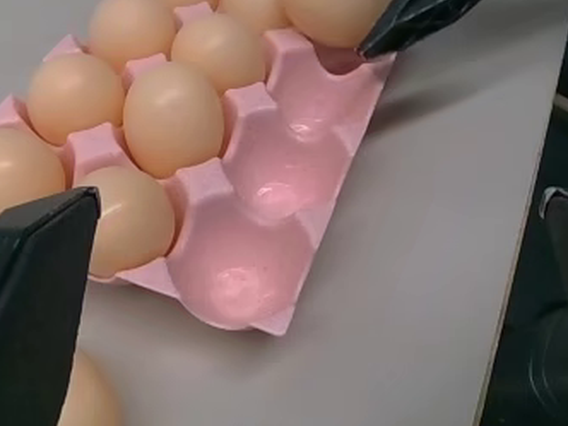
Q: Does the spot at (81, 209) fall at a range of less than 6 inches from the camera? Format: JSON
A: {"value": true}
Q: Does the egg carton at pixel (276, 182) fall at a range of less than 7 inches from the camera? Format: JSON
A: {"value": false}
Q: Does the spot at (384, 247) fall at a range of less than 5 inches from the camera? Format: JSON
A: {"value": false}
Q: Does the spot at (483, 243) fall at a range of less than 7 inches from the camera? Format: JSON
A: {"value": false}
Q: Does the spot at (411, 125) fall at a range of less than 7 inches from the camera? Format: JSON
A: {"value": false}
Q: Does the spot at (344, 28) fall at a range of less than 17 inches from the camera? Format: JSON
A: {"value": true}
